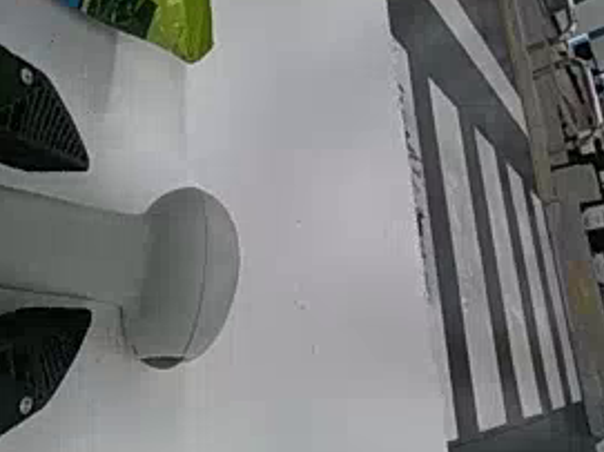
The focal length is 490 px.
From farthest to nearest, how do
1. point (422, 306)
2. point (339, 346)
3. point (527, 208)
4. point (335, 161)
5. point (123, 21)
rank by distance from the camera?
point (527, 208)
point (422, 306)
point (335, 161)
point (339, 346)
point (123, 21)

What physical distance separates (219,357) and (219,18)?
0.731 ft

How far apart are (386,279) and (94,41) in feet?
1.014

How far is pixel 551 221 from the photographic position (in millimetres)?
6119

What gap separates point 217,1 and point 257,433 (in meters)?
0.280

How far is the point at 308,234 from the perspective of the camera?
1.173ft

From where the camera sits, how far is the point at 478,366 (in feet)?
9.671

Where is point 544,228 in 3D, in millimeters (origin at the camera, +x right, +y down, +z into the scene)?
(2705, 29, 5775)

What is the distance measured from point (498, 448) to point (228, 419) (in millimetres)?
3161

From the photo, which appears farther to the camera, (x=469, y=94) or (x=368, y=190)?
(x=469, y=94)

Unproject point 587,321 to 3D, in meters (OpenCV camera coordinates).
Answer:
(3.404, 1.161, 6.203)

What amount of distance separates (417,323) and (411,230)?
0.098 m

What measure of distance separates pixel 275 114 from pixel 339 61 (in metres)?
0.146

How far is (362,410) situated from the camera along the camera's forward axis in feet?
1.198

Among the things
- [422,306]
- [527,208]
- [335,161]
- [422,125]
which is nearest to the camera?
[335,161]

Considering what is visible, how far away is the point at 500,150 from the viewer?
15.622 feet

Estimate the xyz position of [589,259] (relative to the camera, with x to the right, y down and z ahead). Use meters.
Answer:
(4.038, 0.480, 7.327)

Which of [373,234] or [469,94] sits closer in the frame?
[373,234]

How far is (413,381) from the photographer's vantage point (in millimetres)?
443

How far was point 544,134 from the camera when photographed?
6312mm

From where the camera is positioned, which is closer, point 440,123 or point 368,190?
point 368,190

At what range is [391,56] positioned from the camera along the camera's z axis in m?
0.584

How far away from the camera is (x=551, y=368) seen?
450.5 cm
